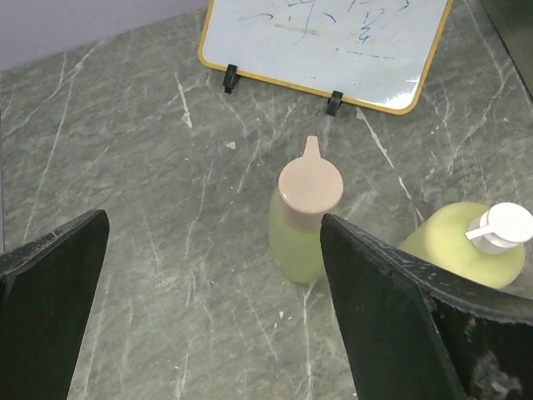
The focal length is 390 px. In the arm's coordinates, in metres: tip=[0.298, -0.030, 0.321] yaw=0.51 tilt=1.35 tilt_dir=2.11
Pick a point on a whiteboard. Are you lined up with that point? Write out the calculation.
Whiteboard: pixel (321, 14)
Spot straight below the gripper: (252, 318)
Offset right in the picture ~ 0.104 m
Offset up in the picture ~ 0.361 m
Picture right, in the arm's axes = (cos(yaw), sin(yaw)) = (cos(0.51), sin(0.51)) = (0.873, 0.488)
Picture up, in the arm's axes = (-sin(yaw), cos(yaw)) = (-0.488, 0.873)
Move = offset right * picture right + offset up * picture up = 0.104 * (0.873, 0.488) + 0.361 * (-0.488, 0.873) = (-0.085, 0.366) m
Goal = tip + move = (0.298, -0.030) + (-0.085, 0.366) = (0.213, 0.336) m
Distance to move = sqrt((-0.085)**2 + 0.366**2) = 0.376 m
Lined up (within 0.02 m)? 0.376 >= 0.02, so no
